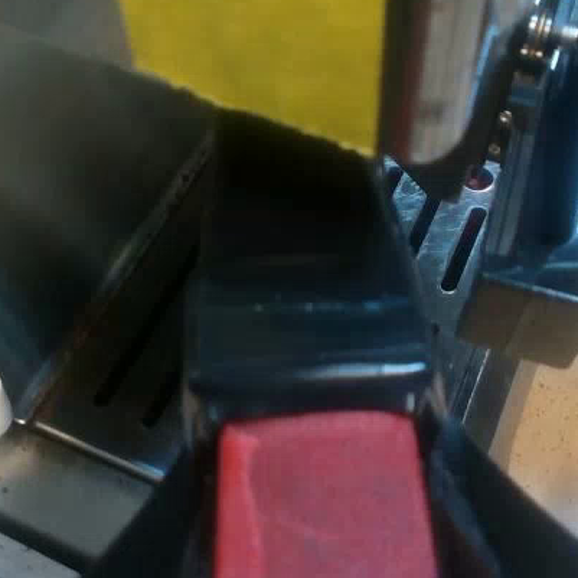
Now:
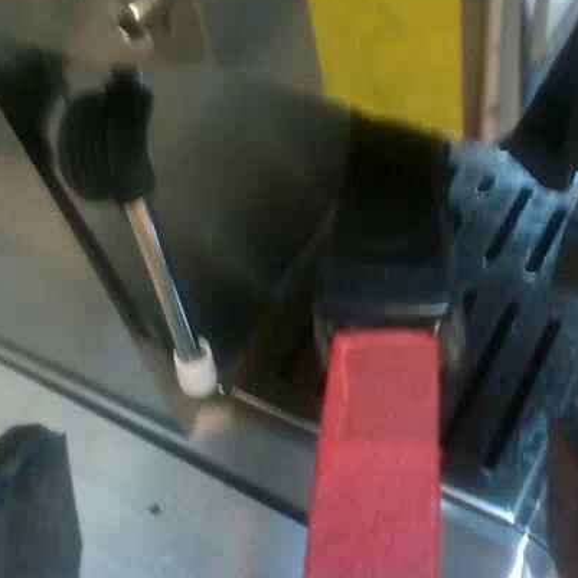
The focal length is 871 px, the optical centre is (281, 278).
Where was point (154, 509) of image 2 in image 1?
out of view
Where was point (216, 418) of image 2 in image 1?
[14, 460]
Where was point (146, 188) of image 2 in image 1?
out of view
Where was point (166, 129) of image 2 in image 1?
out of view
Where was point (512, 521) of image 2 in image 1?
out of view
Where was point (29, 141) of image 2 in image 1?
out of view
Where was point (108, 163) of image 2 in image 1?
out of view
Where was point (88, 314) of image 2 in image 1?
out of view
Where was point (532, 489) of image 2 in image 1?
hidden
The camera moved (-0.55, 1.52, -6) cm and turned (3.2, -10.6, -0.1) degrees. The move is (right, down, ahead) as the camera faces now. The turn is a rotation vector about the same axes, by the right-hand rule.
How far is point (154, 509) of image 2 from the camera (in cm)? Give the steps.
Same point in image 1: out of view, so can't triangulate
Estimated depth ~ 30.2 cm
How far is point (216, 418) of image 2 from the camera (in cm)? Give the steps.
Same point in image 1: (14, 460)
Lens distortion: small
Without the rotation = (14, 460) rotated by (-3.2, 10.6, 0.1) degrees = (180, 503)
Shift in y = 503 - 418 = 85 px
Pixels from centre = 503 - 278 = 225 px
Depth = (focal length * move down - pixels from centre * move ahead) / shift = (871 * 1.52 - 225 * (-6)) / 85 = (1323.92 - (-1350)) / 85 = 2673.92 / 85 = 31.5 cm
